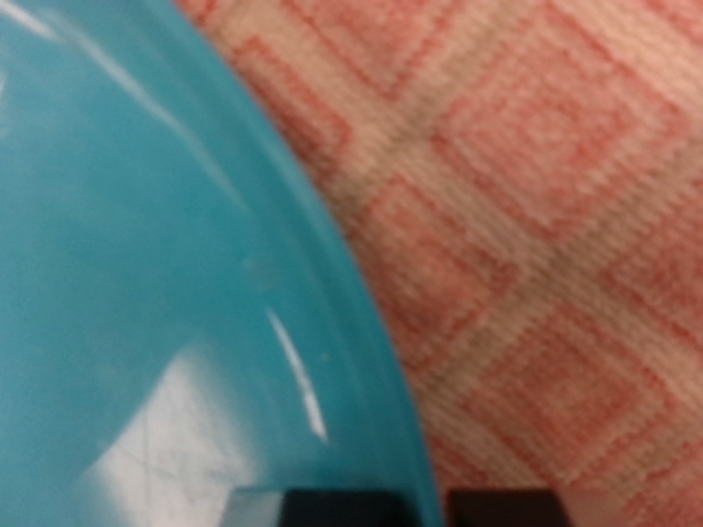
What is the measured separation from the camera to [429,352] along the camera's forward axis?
7.7cm

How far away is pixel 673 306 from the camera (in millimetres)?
68

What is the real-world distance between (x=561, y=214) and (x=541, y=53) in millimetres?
16

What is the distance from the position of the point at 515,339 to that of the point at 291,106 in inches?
1.44

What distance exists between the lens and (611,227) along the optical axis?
0.07 metres

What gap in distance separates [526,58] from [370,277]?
0.095 feet

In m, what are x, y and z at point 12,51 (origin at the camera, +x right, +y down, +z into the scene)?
(-0.041, -0.025, 0.080)

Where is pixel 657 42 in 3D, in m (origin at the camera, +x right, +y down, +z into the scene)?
(0.027, -0.020, 0.063)

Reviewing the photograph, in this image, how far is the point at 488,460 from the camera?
77 mm

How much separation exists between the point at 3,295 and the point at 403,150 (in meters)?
0.06

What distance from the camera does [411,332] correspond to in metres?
0.08

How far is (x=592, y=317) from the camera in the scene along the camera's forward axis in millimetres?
71

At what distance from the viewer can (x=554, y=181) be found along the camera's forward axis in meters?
0.07

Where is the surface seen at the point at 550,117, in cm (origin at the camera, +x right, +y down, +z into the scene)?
(1.9, -1.5, 6.8)

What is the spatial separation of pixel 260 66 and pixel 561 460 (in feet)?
0.18

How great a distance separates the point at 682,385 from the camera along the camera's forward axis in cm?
6.9

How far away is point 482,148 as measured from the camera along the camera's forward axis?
0.07m
